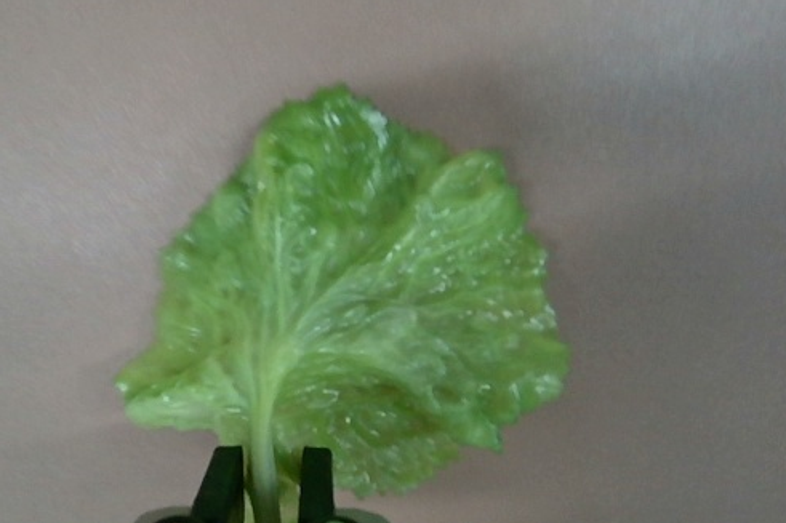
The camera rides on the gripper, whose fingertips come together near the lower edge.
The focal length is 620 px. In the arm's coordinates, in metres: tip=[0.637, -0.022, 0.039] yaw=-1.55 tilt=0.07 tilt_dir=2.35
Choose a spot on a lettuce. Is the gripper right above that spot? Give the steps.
Lettuce: at (356, 309)
Going straight down, the gripper lands at: (270, 506)
Offset right in the image ≈ 0.023 m
Offset up in the image ≈ 0.050 m
Image right, in the arm's axes = (cos(yaw), sin(yaw)) = (cos(-1.55), sin(-1.55)) = (0.021, -1.000)
Image up, in the arm's axes = (-sin(yaw), cos(yaw)) = (1.000, 0.021)
Move = offset right × image right + offset up × image up = 0.023 × (0.021, -1.000) + 0.050 × (1.000, 0.021) = (0.050, -0.022) m
Target = tip + move = (0.637, -0.022) + (0.050, -0.022) = (0.687, -0.044) m
Length of the move = √(0.050² + (-0.022)²) = 0.055 m
Lined up (within 0.02 m)? 0.055 ≥ 0.02, so no
